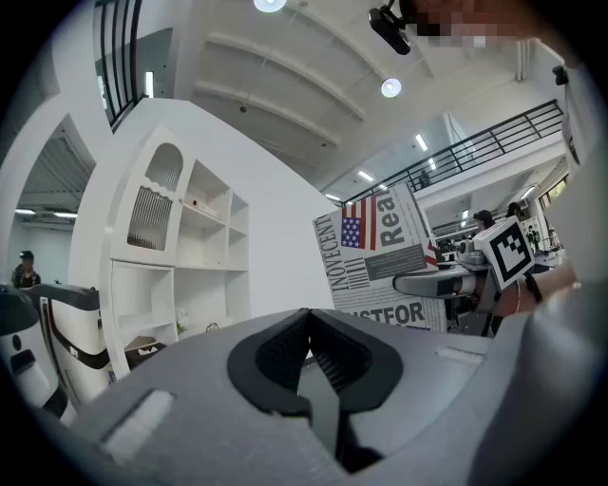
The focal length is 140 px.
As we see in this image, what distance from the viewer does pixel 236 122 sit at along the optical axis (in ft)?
10.433

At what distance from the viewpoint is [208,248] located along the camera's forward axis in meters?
0.965

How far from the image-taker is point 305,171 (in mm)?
4999

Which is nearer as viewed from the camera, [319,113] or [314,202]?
[314,202]

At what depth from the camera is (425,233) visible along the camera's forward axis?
0.165 metres

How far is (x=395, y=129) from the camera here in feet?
10.588

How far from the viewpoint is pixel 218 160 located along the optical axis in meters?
1.320

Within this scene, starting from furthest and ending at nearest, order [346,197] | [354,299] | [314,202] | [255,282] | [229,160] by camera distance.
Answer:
1. [346,197]
2. [314,202]
3. [229,160]
4. [255,282]
5. [354,299]

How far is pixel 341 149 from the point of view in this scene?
164.37 inches

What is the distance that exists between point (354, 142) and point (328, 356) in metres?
5.242

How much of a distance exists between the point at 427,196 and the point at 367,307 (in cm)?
380.2

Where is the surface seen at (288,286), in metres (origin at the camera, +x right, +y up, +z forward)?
(-0.183, -0.499, 1.519)

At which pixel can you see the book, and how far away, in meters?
(385, 257), 0.195 meters

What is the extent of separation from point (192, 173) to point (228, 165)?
0.731 m

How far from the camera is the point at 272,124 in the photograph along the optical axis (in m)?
3.419

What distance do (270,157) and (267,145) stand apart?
8.605 feet

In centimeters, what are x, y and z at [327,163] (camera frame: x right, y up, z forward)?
(78.4, 273.2, 469.1)

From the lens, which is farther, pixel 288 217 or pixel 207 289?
pixel 288 217
